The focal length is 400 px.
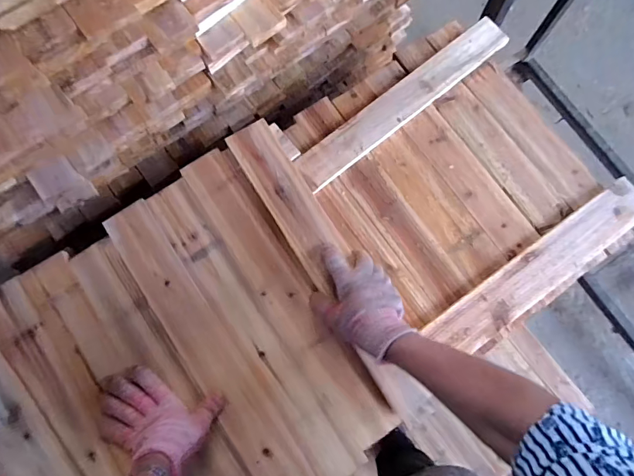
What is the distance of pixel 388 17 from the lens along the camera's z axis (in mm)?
874

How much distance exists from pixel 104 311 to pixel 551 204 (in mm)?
746

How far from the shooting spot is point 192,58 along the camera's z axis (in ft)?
1.951

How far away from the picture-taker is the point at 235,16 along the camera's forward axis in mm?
592

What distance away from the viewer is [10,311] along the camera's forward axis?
0.605 m

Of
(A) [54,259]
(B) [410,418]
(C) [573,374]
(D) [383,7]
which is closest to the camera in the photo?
(B) [410,418]

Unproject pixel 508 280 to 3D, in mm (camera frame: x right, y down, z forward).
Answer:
(304, 68, 636)

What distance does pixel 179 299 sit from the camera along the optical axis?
0.610 m

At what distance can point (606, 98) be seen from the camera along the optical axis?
189.9 centimetres

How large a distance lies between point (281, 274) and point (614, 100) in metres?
2.065

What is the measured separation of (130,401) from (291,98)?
636 mm

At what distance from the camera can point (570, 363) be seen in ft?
5.381

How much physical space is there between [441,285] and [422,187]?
17.0 centimetres

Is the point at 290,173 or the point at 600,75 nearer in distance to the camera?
the point at 290,173

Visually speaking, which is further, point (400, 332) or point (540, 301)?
point (540, 301)

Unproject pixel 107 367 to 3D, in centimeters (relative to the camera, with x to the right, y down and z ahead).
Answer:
(-30.7, 18.9, 58.6)

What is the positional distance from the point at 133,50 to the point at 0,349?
0.474m

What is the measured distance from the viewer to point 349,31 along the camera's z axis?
2.732 ft

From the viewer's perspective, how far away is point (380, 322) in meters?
0.508

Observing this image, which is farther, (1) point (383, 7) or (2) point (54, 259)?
(1) point (383, 7)

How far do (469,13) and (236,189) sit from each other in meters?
1.976

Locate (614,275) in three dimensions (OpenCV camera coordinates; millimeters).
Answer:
(1168, 148, 1568)

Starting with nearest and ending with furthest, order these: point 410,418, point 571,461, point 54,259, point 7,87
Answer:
point 571,461 < point 7,87 < point 410,418 < point 54,259
